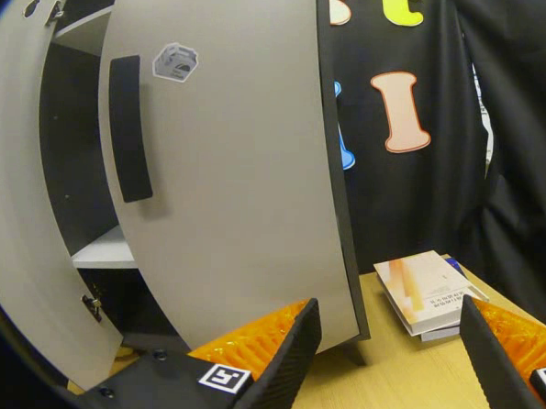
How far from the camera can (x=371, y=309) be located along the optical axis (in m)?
0.650

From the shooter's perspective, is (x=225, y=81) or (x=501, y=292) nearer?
(x=225, y=81)

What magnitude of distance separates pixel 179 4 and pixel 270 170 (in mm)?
246

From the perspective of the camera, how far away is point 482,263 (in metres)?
0.909

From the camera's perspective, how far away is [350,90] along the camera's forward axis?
0.816 metres

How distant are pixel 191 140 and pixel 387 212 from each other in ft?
2.464

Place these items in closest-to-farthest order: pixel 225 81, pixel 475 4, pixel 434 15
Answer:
pixel 225 81
pixel 475 4
pixel 434 15

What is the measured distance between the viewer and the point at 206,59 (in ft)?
0.897

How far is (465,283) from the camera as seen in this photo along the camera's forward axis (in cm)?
49.5

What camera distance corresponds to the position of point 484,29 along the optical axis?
2.102 ft

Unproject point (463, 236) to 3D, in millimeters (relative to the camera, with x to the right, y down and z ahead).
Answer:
(705, 154, 922)

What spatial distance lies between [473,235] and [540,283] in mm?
348

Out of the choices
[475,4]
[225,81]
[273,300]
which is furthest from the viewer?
[475,4]

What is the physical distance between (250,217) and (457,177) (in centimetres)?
87.7

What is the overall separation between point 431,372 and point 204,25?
693mm

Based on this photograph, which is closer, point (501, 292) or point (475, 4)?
point (475, 4)

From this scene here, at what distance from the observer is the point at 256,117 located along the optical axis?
0.305m

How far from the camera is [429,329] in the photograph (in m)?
0.450

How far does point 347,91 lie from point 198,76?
2.185 feet

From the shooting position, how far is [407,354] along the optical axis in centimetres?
47.2

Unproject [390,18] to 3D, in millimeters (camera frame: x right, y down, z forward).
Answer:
(358, -775, 801)

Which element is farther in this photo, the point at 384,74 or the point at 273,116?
the point at 384,74

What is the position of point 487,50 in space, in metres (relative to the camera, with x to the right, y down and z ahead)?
(0.697, -0.626, 0.675)
